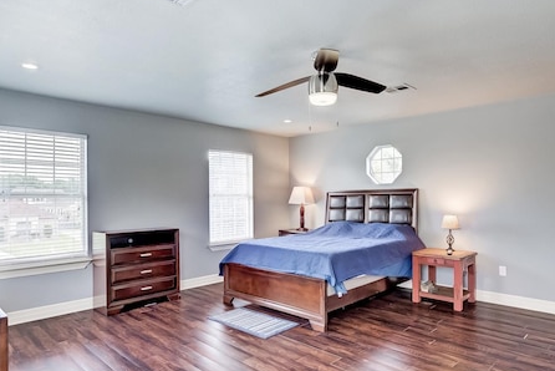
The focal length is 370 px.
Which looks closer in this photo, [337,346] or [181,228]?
[337,346]

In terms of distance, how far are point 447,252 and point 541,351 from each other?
1.60 meters

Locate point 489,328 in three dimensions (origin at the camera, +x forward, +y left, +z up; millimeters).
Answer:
(3676, -2117, -1424)

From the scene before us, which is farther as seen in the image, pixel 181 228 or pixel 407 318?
pixel 181 228

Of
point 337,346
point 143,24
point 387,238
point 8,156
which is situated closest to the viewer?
point 143,24

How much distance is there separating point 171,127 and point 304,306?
318 cm

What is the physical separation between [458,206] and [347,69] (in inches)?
105

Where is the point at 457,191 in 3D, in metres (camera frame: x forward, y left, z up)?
(4.94, -2.39, -0.08)

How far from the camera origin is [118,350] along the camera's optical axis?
3223 millimetres

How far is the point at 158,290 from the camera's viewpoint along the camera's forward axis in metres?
4.68

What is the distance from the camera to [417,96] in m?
4.32

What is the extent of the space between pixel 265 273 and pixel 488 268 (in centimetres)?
280

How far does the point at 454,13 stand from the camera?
2410 millimetres

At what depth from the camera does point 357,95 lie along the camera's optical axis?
4.28 metres

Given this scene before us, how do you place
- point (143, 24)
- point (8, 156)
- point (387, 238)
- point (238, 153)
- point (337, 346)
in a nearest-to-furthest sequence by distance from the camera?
point (143, 24) → point (337, 346) → point (8, 156) → point (387, 238) → point (238, 153)

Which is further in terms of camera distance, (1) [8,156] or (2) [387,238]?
(2) [387,238]

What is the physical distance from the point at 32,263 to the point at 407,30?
4303 mm

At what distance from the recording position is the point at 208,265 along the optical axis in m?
5.75

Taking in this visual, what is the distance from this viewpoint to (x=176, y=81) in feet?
12.4

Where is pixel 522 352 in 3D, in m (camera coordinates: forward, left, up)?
(3.08, -2.05, -1.40)

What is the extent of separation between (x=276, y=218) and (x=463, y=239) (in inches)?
126

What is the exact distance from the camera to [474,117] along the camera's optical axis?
4.82 m

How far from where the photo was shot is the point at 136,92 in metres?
4.16
